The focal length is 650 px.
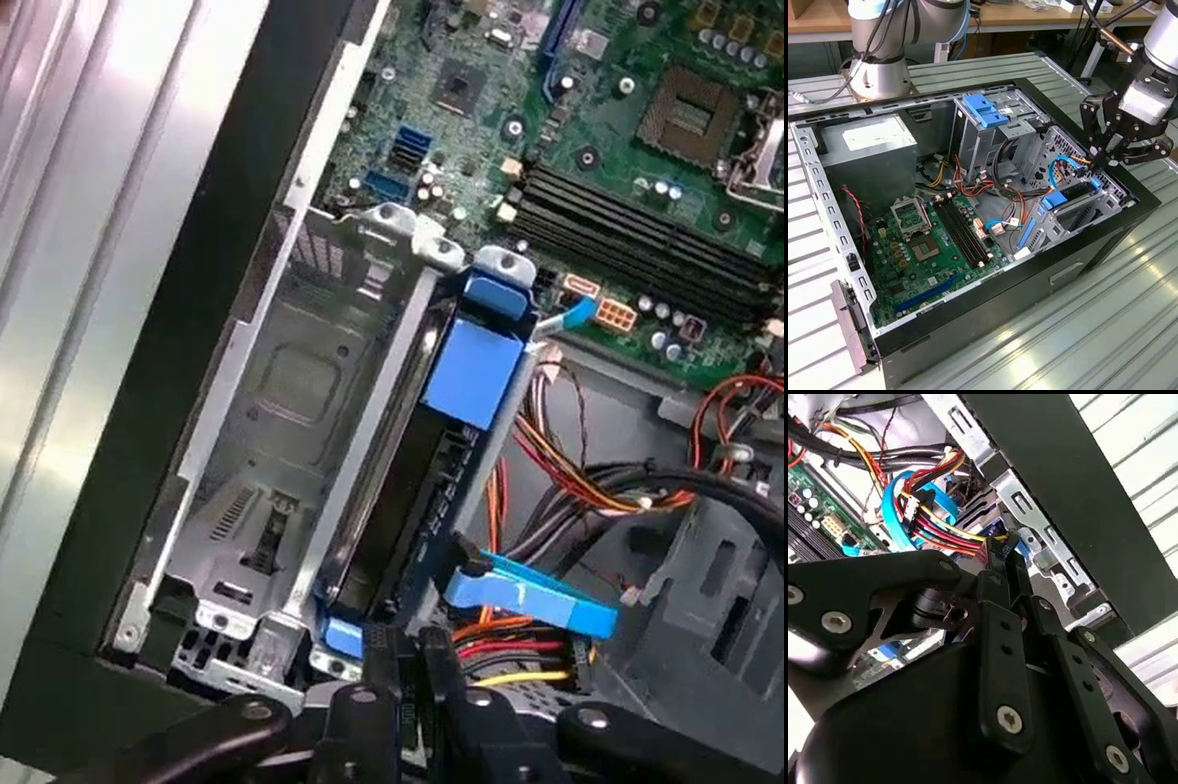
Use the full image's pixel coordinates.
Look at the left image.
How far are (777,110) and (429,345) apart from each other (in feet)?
0.85

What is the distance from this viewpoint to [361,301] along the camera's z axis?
1.101ft

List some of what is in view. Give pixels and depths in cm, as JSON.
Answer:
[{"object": "disk", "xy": [477, 369], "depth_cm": 18.8}]

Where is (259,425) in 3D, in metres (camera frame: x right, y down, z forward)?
(-0.071, 0.018, 0.340)

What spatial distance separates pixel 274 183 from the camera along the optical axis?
0.16m

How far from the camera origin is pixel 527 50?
32.9cm

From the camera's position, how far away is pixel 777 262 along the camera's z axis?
34.3 cm

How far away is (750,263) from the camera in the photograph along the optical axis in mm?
334

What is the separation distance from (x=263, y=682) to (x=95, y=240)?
25.3cm

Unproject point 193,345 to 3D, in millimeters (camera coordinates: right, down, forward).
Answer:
(-51, -12, 165)

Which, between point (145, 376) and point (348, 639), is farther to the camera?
point (348, 639)

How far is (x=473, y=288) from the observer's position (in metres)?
0.18

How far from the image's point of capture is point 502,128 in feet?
1.08

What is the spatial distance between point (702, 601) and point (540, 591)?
182 mm

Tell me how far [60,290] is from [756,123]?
36.7 cm

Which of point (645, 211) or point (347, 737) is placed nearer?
point (347, 737)

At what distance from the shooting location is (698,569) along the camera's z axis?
30.4cm

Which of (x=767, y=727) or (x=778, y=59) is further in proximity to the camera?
(x=778, y=59)
